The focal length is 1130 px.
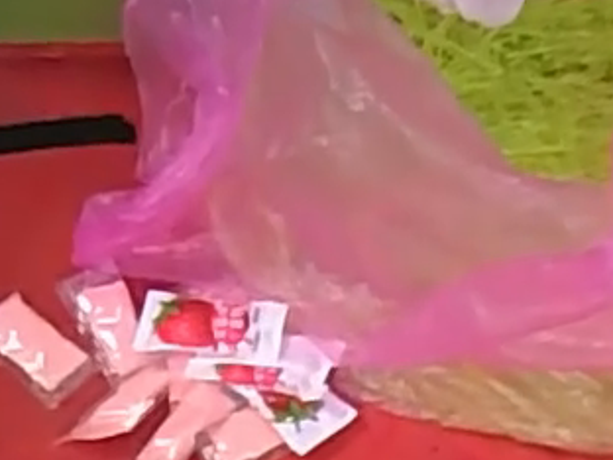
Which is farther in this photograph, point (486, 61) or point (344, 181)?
point (486, 61)

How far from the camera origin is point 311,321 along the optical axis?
0.451 m

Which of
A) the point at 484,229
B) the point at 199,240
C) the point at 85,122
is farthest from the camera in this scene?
the point at 85,122

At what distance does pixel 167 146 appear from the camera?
17.36 inches

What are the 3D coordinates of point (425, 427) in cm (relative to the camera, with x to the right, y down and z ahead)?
(4.6, 7.7, 44.3)

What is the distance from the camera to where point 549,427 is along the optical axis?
1.407 ft

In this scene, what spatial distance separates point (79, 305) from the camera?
468 mm

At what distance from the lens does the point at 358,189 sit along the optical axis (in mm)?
421

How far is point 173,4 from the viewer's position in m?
0.417

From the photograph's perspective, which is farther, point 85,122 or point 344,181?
point 85,122

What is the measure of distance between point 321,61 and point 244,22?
0.032 meters

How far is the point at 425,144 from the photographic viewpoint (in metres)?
0.396

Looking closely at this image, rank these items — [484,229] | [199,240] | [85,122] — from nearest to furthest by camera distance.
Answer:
[484,229]
[199,240]
[85,122]

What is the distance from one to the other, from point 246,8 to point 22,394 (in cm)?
17.0

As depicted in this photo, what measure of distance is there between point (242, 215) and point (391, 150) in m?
0.080

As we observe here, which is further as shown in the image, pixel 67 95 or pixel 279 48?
pixel 67 95

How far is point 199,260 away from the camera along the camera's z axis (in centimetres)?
46.8

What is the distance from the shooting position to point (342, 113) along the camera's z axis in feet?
1.334

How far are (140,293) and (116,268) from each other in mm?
14

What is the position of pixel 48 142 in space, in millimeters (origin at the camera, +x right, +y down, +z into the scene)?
(-119, -40, 529)

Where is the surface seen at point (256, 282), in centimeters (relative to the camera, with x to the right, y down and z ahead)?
(-2.0, 2.1, 46.1)

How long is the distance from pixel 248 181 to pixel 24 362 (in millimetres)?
111

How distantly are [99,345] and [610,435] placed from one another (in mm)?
202
